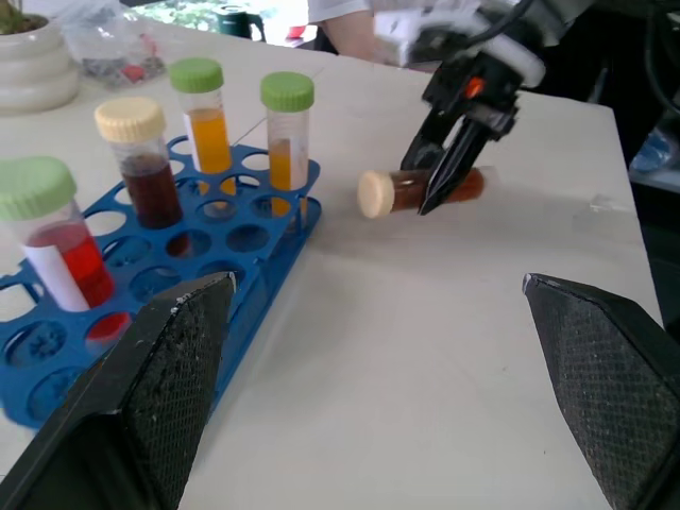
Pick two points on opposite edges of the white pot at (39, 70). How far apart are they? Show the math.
True size: about 8.3 cm
Edges: (39, 29), (39, 111)
Apparent size = 111 - 29 = 82 px
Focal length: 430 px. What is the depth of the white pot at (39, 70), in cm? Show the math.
Depth = focal length * true size / apparent size = 430 * 8.3 / 82 = 43.5 cm
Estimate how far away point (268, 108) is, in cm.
26.7
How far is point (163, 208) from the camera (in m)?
0.26
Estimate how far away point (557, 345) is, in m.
0.09
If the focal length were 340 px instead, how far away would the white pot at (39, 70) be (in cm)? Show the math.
Depth = focal length * true size / apparent size = 340 * 8.3 / 82 = 34.4 cm
